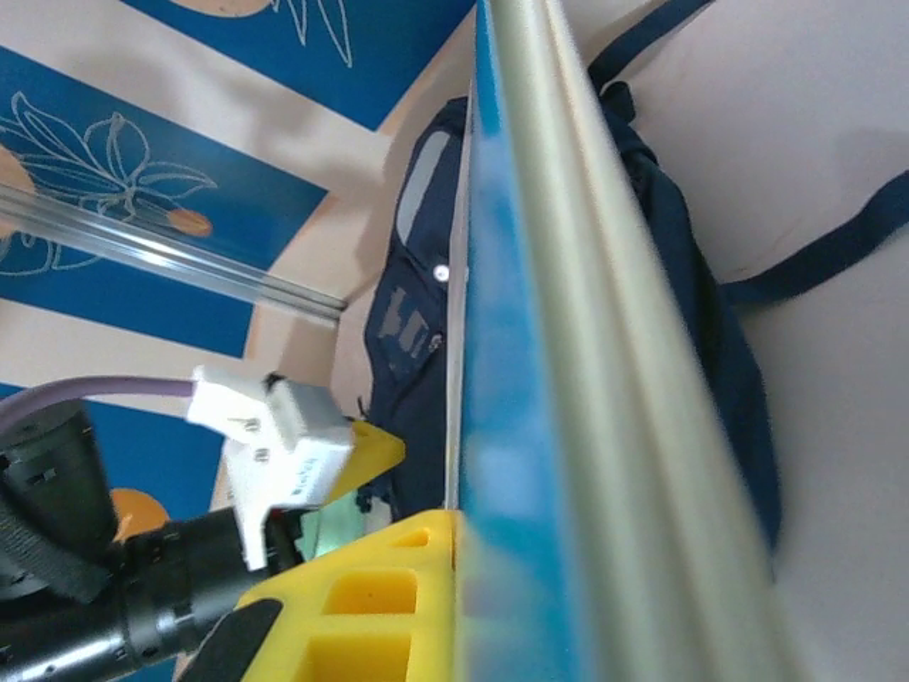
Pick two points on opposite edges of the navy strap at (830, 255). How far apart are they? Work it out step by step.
Actual span ≈ 2.2 cm
Endpoints: (820, 238), (841, 272)
Span in pixels = sqrt((841 - 820)^2 + (272 - 238)^2) = 40 px
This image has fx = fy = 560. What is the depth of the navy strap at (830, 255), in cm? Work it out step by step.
Distance from the camera = focal length * actual span / span in pixels = 560 * 2.2 / 40 = 30.8 cm
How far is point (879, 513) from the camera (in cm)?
24.7
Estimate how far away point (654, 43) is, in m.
0.471
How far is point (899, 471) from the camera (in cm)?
24.5
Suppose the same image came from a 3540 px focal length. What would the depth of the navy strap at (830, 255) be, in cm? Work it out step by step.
Distance from the camera = focal length * actual span / span in pixels = 3540 * 2.2 / 40 = 194.7 cm
